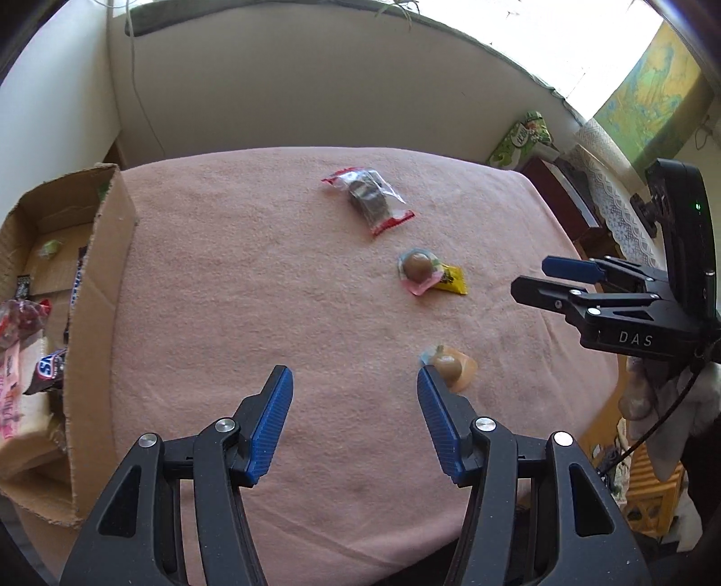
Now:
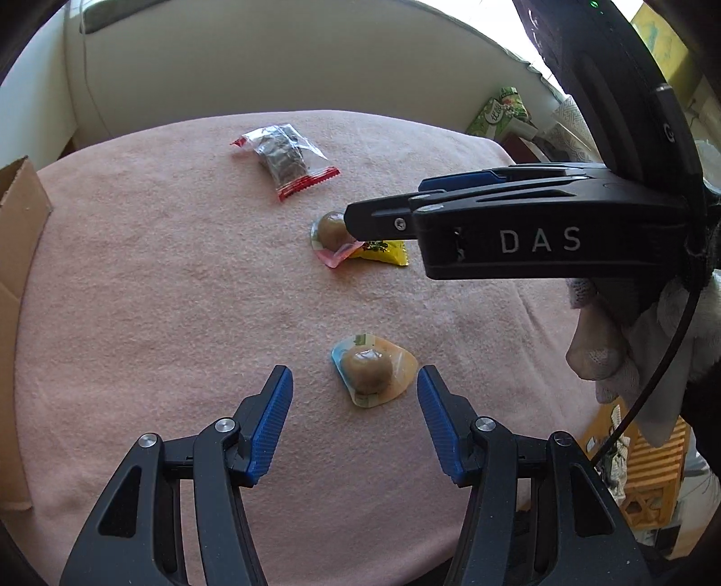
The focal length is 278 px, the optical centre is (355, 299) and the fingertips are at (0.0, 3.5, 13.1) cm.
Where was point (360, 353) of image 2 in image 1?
[440, 358]
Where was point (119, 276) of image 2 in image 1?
[240, 294]
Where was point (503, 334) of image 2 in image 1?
[530, 346]
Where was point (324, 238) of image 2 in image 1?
[411, 272]
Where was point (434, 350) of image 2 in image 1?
[484, 357]
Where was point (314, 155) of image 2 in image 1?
[396, 200]
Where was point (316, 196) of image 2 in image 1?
[397, 235]
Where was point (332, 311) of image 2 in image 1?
[418, 328]
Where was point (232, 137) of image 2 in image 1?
[319, 172]
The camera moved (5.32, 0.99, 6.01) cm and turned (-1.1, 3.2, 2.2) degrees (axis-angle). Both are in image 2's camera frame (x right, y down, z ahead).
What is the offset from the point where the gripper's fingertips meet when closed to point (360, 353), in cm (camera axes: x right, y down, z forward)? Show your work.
Match in image 1: (440, 358)
Lens distortion: too large to triangulate
Estimated depth ~ 14.4 cm
Right of the camera = (x - centre x) * depth / focal length = (360 - 355) * 14.4 / 278 = 0.3 cm
Down from the camera = (y - centre y) * depth / focal length = (353 - 299) * 14.4 / 278 = 2.8 cm
From the fingertips = (right, down, depth) - fingertips = (0.3, 2.8, 14.4) - (0.0, 3.5, 13.1) = (0.3, -0.7, 1.3) cm
Between the fingers? maybe
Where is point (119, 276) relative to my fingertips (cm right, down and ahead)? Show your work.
Match in image 1: (240, 294)
Lens distortion: too large to triangulate
Estimated depth ~ 12.7 cm
Right of the camera ~ -14.9 cm
Down from the camera ~ -1.4 cm
From the fingertips = (right, down, depth) - fingertips = (-14.9, -1.4, 12.7) - (0.0, 3.5, 13.1) = (-14.9, -4.9, -0.4) cm
Between the fingers? no
